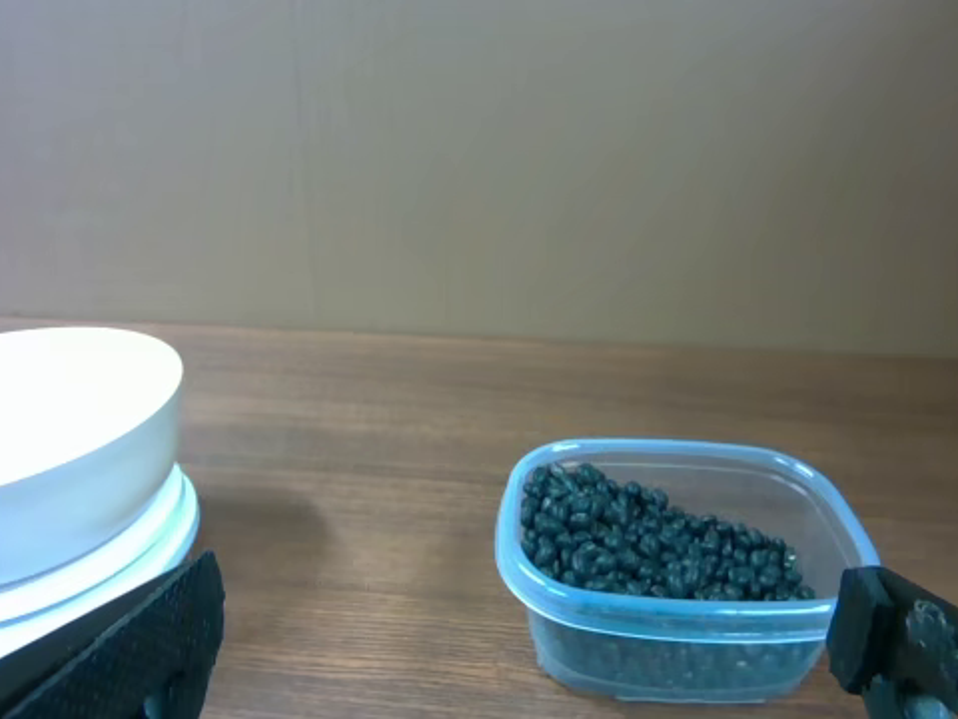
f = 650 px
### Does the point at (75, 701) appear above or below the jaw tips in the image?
below

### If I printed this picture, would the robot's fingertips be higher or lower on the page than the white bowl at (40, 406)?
lower

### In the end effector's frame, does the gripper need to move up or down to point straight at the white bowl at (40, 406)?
down

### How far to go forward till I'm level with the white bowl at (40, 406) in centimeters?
25.5

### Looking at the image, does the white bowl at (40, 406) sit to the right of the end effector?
no

